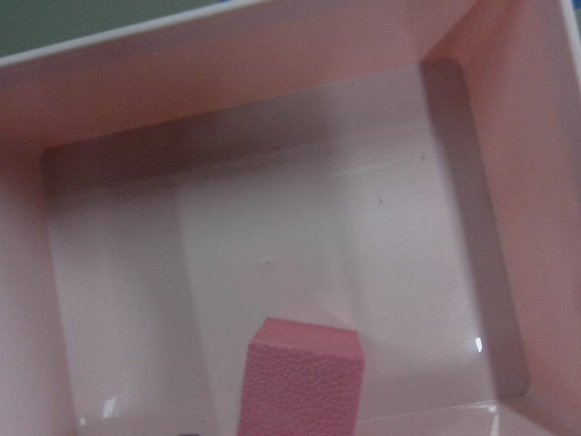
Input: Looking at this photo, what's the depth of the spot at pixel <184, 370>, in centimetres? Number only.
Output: 28.3
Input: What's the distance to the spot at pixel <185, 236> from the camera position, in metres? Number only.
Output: 0.289
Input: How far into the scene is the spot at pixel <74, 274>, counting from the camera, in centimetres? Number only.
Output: 29.6
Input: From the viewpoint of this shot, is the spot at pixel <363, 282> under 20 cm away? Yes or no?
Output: no
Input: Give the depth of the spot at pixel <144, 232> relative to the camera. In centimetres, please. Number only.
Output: 29.2
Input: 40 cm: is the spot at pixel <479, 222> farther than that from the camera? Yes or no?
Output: no
